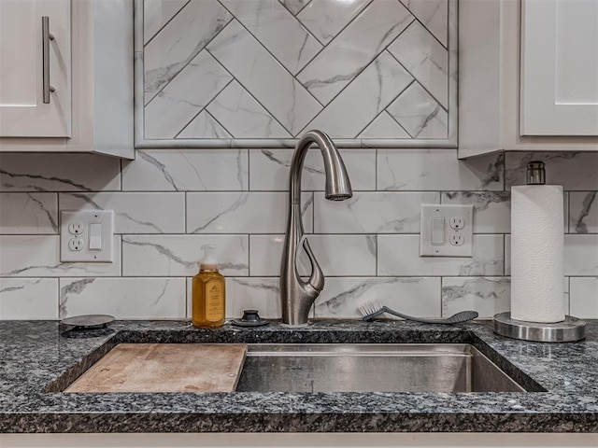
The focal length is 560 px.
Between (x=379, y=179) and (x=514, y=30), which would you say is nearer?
(x=514, y=30)

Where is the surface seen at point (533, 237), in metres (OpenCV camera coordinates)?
(0.47, 0.03, 1.12)

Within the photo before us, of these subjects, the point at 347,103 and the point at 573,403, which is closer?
the point at 573,403

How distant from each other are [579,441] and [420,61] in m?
0.89

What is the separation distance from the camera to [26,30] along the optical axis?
1035mm

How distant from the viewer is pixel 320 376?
1217mm

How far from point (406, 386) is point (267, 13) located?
910mm

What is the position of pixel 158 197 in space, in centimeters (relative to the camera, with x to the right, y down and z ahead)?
(-33, -6, 132)

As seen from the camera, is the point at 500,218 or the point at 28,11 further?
the point at 500,218

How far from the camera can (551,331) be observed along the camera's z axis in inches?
42.9

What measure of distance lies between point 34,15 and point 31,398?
2.26 feet

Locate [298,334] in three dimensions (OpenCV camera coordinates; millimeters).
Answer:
(-1, 240, 1213)

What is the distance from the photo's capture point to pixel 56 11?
103 cm

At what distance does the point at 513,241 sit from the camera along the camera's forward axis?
1155 millimetres

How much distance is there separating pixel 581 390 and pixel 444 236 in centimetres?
55

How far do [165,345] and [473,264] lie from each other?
728 mm

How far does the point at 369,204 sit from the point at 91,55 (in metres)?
0.68

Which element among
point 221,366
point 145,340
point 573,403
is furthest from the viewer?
point 145,340

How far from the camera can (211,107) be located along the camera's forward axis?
1316 millimetres

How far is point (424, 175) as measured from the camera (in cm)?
132

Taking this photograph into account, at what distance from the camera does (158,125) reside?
1317 mm

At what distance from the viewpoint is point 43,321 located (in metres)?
1.30

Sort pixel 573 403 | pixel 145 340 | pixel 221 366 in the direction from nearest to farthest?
pixel 573 403 → pixel 221 366 → pixel 145 340
